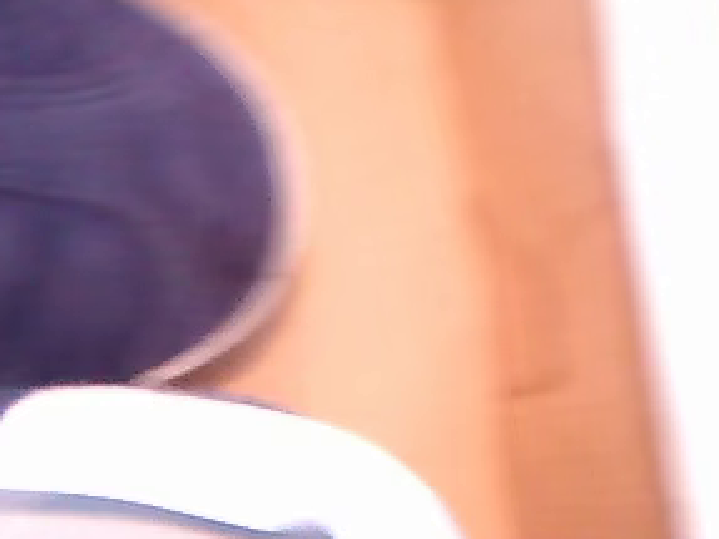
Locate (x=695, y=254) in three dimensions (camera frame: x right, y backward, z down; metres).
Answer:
(0.062, -0.207, -0.003)

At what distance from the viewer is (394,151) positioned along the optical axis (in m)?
0.280

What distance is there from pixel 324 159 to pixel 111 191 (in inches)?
2.76

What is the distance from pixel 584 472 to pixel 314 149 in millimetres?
98

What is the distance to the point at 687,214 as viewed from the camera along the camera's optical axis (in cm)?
20.9

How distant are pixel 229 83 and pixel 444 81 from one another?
69 mm

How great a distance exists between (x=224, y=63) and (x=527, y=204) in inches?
2.85

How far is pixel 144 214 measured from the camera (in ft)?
0.712

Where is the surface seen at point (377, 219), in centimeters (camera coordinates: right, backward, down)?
(0.4, -27.6, -1.2)

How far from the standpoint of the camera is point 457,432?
274mm

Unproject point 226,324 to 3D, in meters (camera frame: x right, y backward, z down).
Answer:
(-0.025, -0.226, 0.011)

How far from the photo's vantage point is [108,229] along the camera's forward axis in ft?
0.698

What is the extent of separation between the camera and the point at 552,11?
0.242 m

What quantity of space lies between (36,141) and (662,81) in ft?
0.370

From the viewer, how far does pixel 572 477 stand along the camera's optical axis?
245 mm

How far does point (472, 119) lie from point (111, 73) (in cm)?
9.2

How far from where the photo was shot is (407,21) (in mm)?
287

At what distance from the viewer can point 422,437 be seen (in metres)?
0.271
